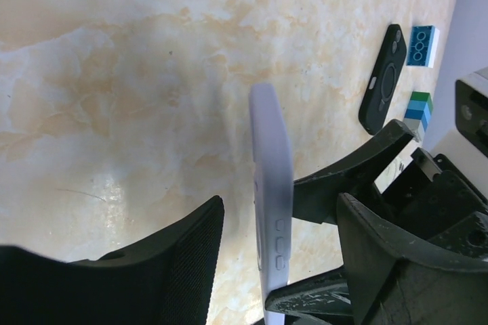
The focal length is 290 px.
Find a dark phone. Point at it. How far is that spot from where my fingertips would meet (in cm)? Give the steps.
Where the fingertips would meet: at (281, 200), depth ≈ 14.9 cm
Dark phone: at (381, 86), depth ≈ 40.6 cm
Forward = object depth − fingertip depth = 40.6 − 14.9 = 25.7 cm
Right of the fingertips ≈ 13.9 cm
Down from the fingertips ≈ -12.5 cm
Straight-line distance = √(forward² + right² + down²) = √(25.7² + 13.9² + (-12.5)²) = 31.8 cm
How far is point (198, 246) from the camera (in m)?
0.10
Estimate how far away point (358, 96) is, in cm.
38.4
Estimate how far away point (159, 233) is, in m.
0.09
